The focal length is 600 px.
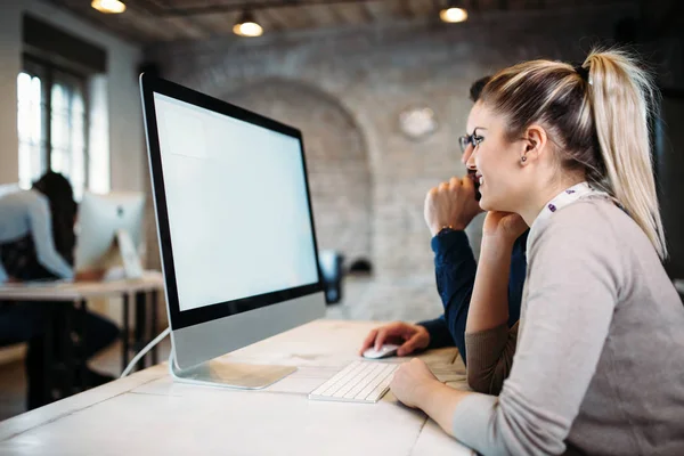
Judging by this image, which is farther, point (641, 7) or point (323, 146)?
point (323, 146)

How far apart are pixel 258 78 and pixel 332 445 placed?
5.47 meters

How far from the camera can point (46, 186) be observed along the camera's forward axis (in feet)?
10.9

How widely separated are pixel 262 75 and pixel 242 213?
16.3 feet

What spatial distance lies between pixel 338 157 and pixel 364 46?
1073 mm

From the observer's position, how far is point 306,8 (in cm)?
512

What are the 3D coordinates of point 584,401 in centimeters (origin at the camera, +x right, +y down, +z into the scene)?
(31, 22, 77)

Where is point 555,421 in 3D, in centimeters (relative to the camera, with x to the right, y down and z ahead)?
(24, 22, 68)

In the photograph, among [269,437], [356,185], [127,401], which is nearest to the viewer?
[269,437]

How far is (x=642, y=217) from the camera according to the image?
2.75ft

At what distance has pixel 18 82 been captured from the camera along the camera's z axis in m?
4.61

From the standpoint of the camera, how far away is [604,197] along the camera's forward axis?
835 mm

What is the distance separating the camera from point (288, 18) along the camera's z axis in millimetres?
5355

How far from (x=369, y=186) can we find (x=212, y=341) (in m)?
4.86

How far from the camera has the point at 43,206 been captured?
3.11 metres

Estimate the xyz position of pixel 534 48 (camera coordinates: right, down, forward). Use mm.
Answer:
(1683, -1573, 5230)

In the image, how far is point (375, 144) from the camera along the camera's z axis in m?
5.57

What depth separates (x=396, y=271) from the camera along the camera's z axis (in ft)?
18.2

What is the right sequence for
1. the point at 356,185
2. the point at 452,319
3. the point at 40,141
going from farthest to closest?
the point at 356,185
the point at 40,141
the point at 452,319

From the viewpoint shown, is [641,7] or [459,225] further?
[641,7]

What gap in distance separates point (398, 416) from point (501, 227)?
1.22 feet

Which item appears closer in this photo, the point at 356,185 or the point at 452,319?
the point at 452,319

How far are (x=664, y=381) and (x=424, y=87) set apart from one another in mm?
4925
